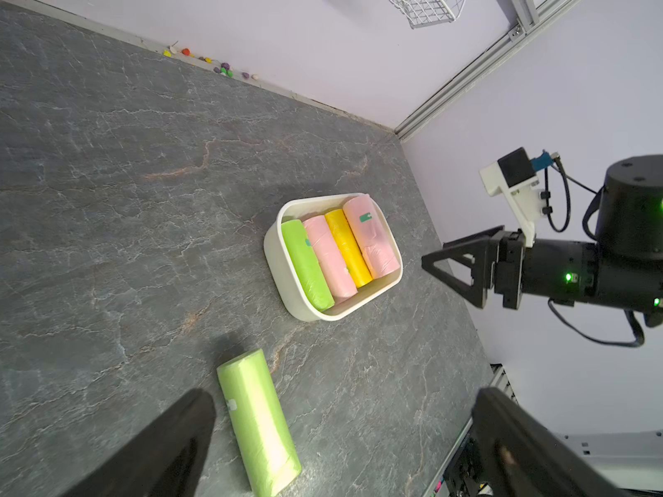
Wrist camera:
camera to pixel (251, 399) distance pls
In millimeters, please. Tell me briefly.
I'd estimate 289 mm.
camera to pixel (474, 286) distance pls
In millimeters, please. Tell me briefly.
I'd estimate 267 mm.
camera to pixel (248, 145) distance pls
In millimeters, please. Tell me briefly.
I'd estimate 456 mm.
